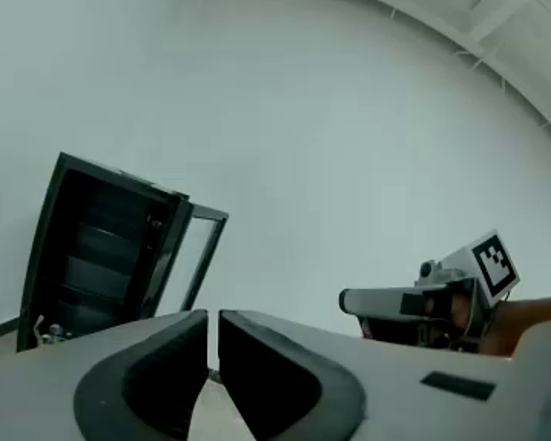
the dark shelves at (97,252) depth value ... 68 centimeters
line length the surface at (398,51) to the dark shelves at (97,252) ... 204 centimeters
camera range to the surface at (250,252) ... 126 centimeters
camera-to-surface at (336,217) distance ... 131 centimeters
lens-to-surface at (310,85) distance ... 125 centimeters
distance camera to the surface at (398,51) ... 131 centimeters
